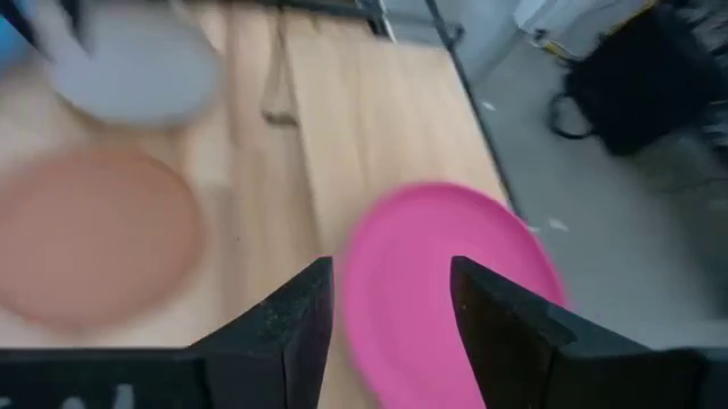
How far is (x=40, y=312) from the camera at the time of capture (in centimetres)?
32.6

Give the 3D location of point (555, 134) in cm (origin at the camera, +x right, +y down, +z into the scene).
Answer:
(115.4, -42.5, 217.3)

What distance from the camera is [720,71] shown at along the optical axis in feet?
5.853

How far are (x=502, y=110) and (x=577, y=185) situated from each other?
588 millimetres

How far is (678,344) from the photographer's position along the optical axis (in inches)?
69.65

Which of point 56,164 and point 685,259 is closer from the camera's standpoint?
point 56,164

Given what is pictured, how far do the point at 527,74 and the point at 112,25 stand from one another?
7.933 ft

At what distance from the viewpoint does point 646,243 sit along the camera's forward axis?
2.021 meters

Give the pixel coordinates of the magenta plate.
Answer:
(443, 283)

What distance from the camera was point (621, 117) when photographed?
210.6cm

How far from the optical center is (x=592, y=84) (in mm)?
2180

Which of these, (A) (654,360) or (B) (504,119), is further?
(B) (504,119)

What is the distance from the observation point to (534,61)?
2.440 metres

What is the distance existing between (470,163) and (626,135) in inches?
89.53

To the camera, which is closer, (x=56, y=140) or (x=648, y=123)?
(x=56, y=140)

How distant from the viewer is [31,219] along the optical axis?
0.354 meters

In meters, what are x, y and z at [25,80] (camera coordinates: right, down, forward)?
(-0.377, -0.142, 0.411)

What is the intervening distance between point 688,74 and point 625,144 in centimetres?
45.8
